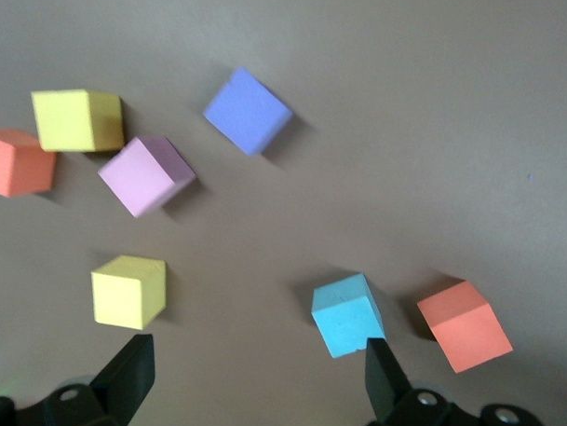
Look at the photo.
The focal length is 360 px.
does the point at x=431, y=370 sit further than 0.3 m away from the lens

yep

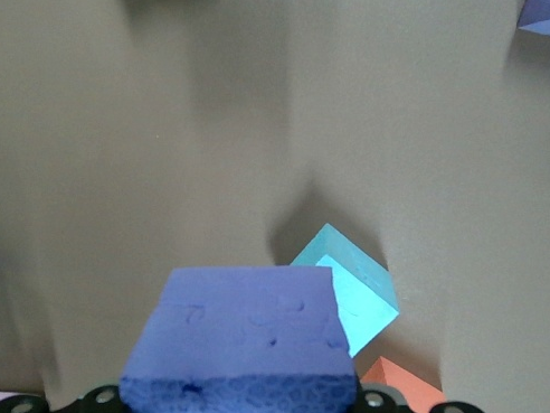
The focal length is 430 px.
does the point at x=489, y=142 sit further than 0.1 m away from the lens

yep

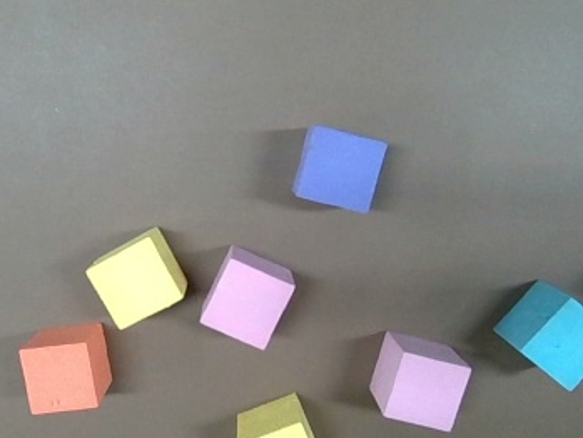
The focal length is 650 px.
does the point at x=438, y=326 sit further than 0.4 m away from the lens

yep

